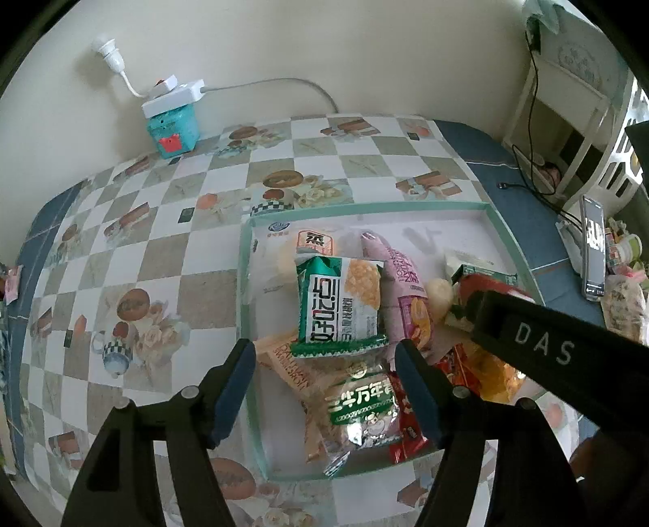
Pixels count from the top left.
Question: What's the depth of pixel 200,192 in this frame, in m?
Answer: approximately 0.295 meters

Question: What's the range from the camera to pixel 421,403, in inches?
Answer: approximately 3.0 inches

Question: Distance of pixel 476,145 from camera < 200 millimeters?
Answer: nope

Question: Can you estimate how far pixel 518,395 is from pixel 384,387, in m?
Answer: approximately 0.166 meters

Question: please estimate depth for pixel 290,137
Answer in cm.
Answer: approximately 36.1 centimeters

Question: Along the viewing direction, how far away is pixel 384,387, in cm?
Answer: approximately 13.2 centimeters

